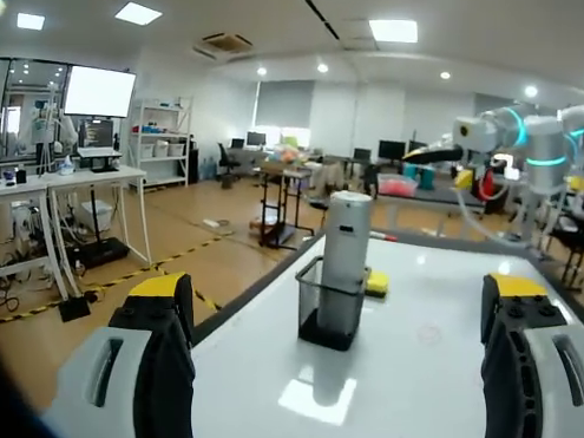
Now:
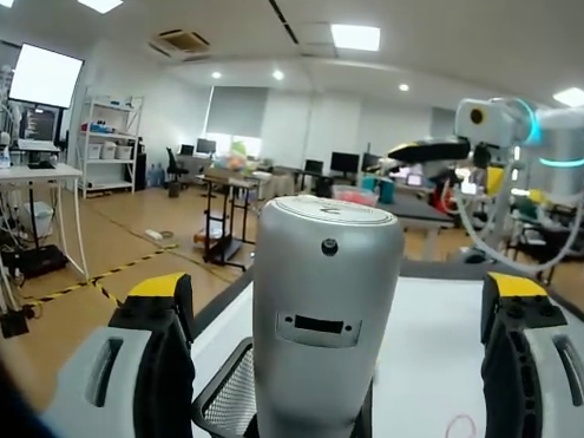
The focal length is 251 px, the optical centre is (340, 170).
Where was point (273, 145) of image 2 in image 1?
[322, 135]
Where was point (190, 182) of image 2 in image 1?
[242, 173]
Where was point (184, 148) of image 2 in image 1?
[235, 141]
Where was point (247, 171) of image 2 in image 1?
[299, 163]
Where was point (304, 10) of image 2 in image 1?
[341, 8]
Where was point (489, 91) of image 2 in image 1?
[526, 76]
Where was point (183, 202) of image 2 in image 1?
[236, 192]
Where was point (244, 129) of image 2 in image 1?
[293, 121]
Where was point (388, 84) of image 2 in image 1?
[430, 73]
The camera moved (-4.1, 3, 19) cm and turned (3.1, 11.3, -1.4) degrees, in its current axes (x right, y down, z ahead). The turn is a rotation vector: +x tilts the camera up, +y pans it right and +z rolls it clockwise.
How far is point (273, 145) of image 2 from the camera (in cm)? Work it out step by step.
In image 1: (322, 135)
Lens distortion: small
Corrected for the turn = (322, 135) rotated by (-3.1, -11.3, 1.4) degrees = (272, 147)
Parallax in y = 147 - 145 = 2 px, too small to triangulate
Depth by eye ~ 498.1 cm
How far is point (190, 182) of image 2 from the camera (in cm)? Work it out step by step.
In image 1: (242, 173)
Lens distortion: too large to triangulate
Depth by eye ~ 474.7 cm
